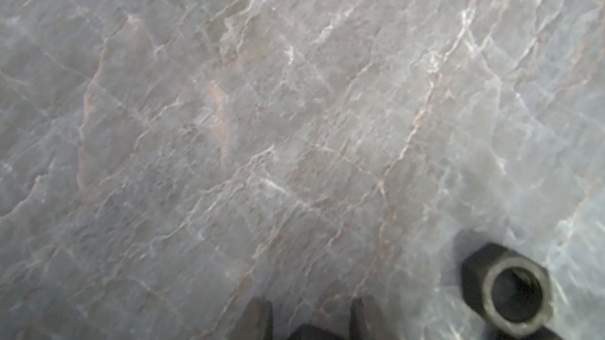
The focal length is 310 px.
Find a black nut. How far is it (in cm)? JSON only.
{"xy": [506, 282], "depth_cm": 9.6}
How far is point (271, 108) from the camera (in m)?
0.11
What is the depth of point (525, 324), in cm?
8.6
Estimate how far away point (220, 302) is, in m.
0.10
